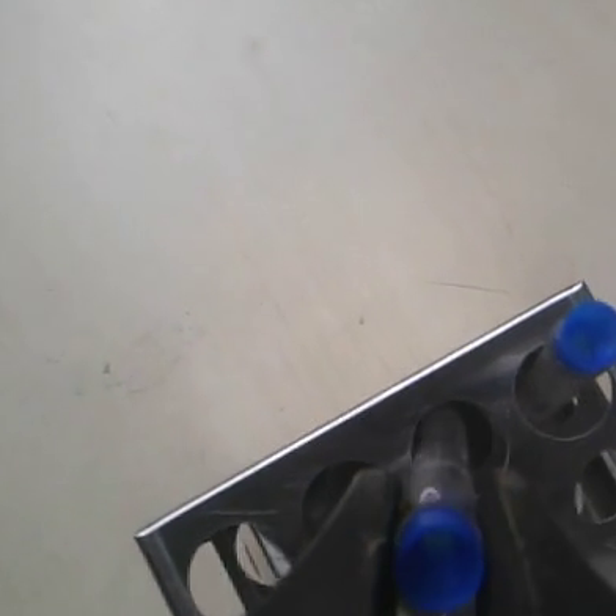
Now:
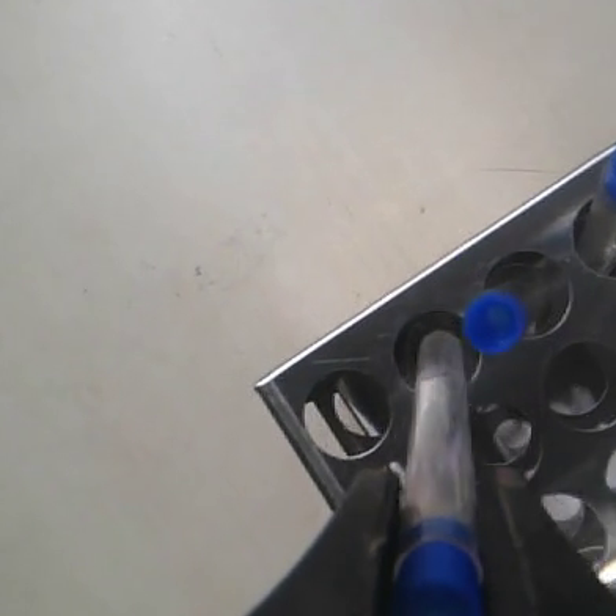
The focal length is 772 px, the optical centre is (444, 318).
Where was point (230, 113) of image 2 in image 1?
[161, 201]
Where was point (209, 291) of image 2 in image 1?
[116, 392]
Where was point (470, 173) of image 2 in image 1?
[415, 286]
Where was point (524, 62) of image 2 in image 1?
[480, 176]
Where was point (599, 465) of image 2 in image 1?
out of view
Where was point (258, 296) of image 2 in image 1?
[170, 401]
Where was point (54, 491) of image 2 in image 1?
out of view
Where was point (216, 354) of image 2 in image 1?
[114, 463]
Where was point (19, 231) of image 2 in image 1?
out of view
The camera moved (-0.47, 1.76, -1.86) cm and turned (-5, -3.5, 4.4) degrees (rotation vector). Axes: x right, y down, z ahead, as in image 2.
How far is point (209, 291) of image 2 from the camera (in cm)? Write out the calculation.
Same point in image 1: (116, 392)
Lens distortion: small
With the camera's turn undone = (116, 392) rotated by (5, 3.5, -4.4) degrees = (176, 346)
Parallax in y = 346 − 291 = 55 px
Pixels from centre = 346 − 318 = 28 px
Depth = (focal length × move down − pixels from centre × move ahead) ÷ parallax = (772 × 1.76 − 28 × (-1.86)) ÷ 55 = (1358.72 − (-52.08)) ÷ 55 = 1410.8 ÷ 55 = 25.7 cm
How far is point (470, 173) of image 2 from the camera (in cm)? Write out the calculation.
Same point in image 1: (415, 286)
Lens distortion: small
With the camera's turn undone = (415, 286) rotated by (5, 3.5, -4.4) degrees = (457, 219)
Parallax in y = 219 − 173 = 46 px
Pixels from centre = 219 − 318 = -99 px
Depth = (focal length × move down − pixels from centre × move ahead) ÷ parallax = (772 × 1.76 − (-99) × (-1.86)) ÷ 46 = (1358.72 − 184.14) ÷ 46 = 1174.58 ÷ 46 = 25.5 cm
